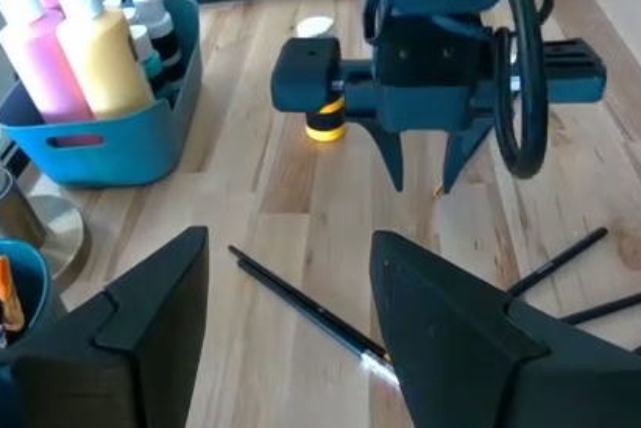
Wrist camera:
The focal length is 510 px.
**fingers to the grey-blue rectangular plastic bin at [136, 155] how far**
about 12.0 in

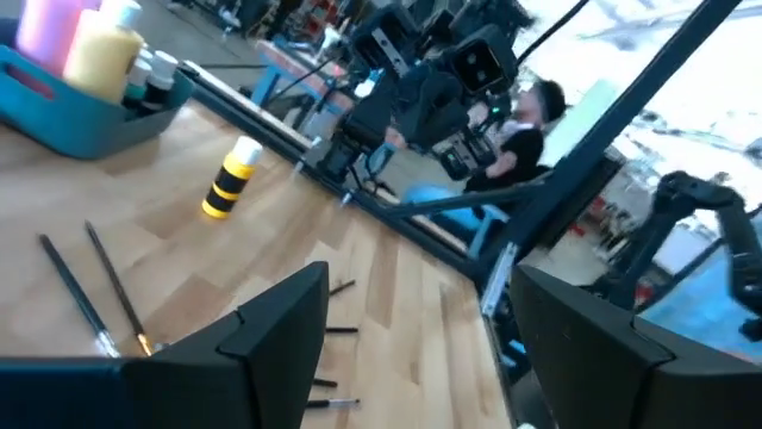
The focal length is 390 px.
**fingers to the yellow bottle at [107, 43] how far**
about 15.9 in

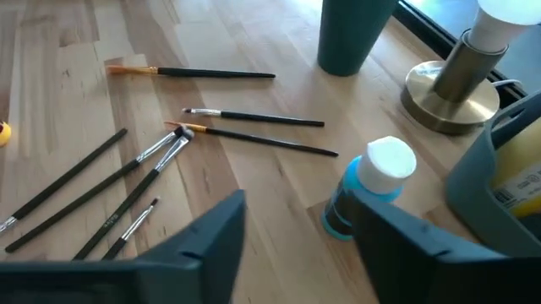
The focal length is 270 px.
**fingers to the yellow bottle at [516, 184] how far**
about 6.9 in

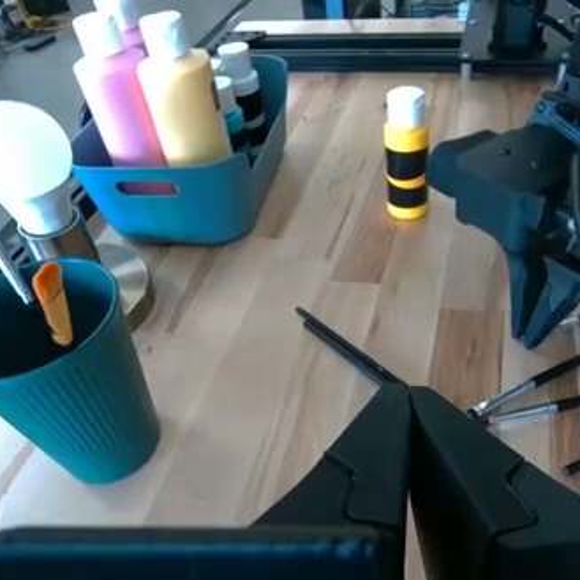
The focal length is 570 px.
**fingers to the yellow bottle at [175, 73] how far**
about 13.7 in

